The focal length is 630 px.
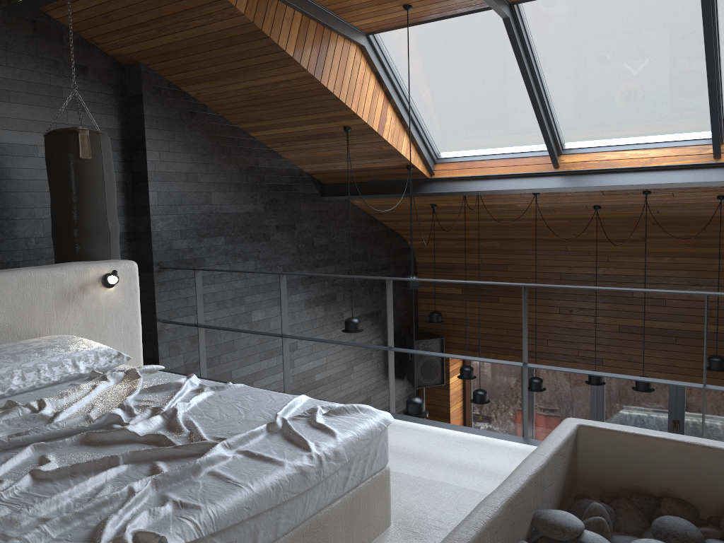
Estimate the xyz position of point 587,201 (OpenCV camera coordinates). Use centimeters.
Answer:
(230, -70, 637)

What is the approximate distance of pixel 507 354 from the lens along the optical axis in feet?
28.2

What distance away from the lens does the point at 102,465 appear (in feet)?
6.06

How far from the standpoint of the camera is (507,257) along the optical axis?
8.39 meters

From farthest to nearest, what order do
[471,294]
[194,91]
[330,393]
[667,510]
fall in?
[471,294], [330,393], [194,91], [667,510]

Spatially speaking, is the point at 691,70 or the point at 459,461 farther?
the point at 691,70

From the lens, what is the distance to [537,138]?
591 cm

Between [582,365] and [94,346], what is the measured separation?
6.56 meters

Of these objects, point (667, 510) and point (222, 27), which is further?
point (222, 27)

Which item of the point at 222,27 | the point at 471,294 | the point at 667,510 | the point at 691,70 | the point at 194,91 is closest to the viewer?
the point at 667,510

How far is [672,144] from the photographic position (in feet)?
17.5

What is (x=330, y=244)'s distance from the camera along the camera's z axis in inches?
294

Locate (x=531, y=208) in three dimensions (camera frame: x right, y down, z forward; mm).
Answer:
(1853, -678, 6863)

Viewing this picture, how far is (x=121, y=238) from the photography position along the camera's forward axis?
17.5 feet

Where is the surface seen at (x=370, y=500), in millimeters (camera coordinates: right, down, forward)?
(28, 800, 2182)

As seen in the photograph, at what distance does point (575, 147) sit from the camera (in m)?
5.78

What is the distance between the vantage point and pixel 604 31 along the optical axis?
15.6ft

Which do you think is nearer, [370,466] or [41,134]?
[370,466]

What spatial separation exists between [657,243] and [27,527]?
7063 millimetres

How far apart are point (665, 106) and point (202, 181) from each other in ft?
13.3

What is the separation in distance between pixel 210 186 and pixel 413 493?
406cm

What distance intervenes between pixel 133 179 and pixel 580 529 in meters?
4.68

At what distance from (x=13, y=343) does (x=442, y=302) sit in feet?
22.3
